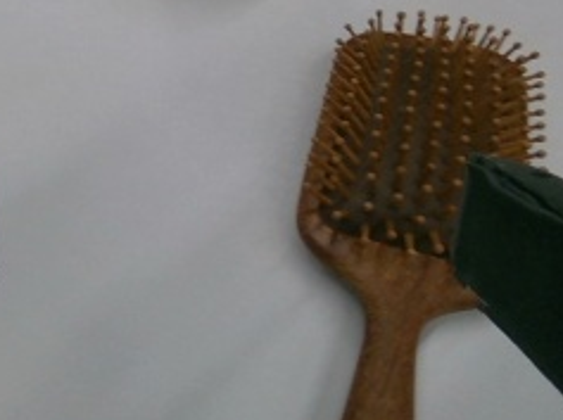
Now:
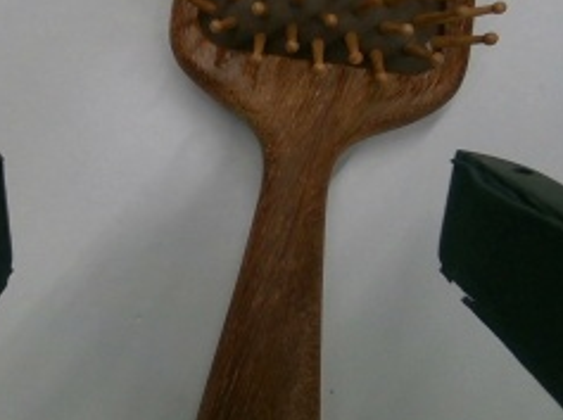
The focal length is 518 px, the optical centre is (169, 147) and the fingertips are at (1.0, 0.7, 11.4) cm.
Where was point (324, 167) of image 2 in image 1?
[414, 329]
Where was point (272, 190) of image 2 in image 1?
[373, 342]
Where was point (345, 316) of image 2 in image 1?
out of view
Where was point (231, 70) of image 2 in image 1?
[342, 248]
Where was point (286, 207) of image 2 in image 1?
[384, 356]
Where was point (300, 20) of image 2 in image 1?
[396, 218]
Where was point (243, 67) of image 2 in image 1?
[351, 247]
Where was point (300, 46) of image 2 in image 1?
[397, 235]
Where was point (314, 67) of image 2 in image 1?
[407, 252]
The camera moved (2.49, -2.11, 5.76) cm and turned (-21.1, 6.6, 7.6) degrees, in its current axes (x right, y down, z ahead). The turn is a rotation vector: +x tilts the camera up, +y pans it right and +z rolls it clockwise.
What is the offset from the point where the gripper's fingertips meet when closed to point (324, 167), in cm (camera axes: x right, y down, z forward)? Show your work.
Match in image 1: (414, 329)
Lens distortion: small
Without the rotation = (414, 329) rotated by (21.1, -6.6, -7.6) degrees = (343, 101)
Parallax in y = 101 - 167 = -66 px
Pixels from centre = 101 - 147 = -46 px
Depth = (focal length * move down - pixels from centre * move ahead) / parallax = (518 * (-2.11) - (-46) * 5.76) / (-66) = (-1092.98 - (-264.96)) / (-66) = -828.02 / (-66) = 12.5 cm
Right of the camera = (x - centre x) * depth / focal length = (324 - 169) * 12.5 / 518 = 3.7 cm
Down from the camera = (y - centre y) * depth / focal length = (167 - 147) * 12.5 / 518 = 0.5 cm
From the fingertips = (right, down, depth) - fingertips = (3.7, 0.5, 12.5) - (1.0, 0.7, 11.4) = (2.7, -0.2, 1.1) cm
Is that point where the fingertips would close? maybe
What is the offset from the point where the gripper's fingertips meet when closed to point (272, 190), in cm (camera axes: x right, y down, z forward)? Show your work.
Match in image 1: (373, 342)
Lens distortion: small
Without the rotation = (373, 342) rotated by (21.1, -6.6, -7.6) degrees = (307, 118)
Parallax in y = 118 - 190 = -72 px
Pixels from centre = 118 - 147 = -29 px
Depth = (focal length * move down - pixels from centre * move ahead) / parallax = (518 * (-2.11) - (-29) * 5.76) / (-72) = (-1092.98 - (-167.04)) / (-72) = -925.94 / (-72) = 12.9 cm
Right of the camera = (x - centre x) * depth / focal length = (272 - 169) * 12.9 / 518 = 2.6 cm
Down from the camera = (y - centre y) * depth / focal length = (190 - 147) * 12.9 / 518 = 1.1 cm
From the fingertips = (right, down, depth) - fingertips = (2.6, 1.1, 12.9) - (1.0, 0.7, 11.4) = (1.6, 0.4, 1.5) cm
Is that point where the fingertips would close? maybe
